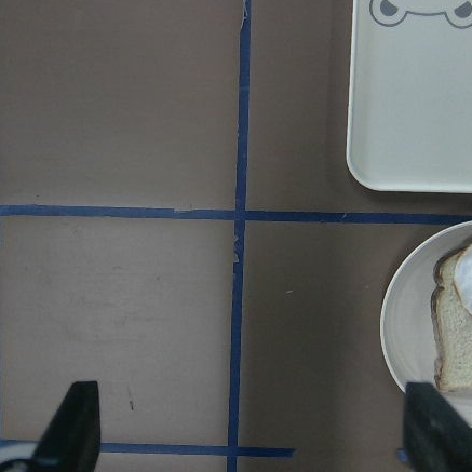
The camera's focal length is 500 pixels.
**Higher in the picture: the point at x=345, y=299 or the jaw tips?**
The point at x=345, y=299

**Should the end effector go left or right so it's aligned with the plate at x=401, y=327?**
Right

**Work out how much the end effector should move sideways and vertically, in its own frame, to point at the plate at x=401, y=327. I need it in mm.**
170 millimeters to the right and 88 millimeters down

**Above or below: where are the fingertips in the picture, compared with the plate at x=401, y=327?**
Below

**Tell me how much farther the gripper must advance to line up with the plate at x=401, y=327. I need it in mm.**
Approx. 316 millimeters

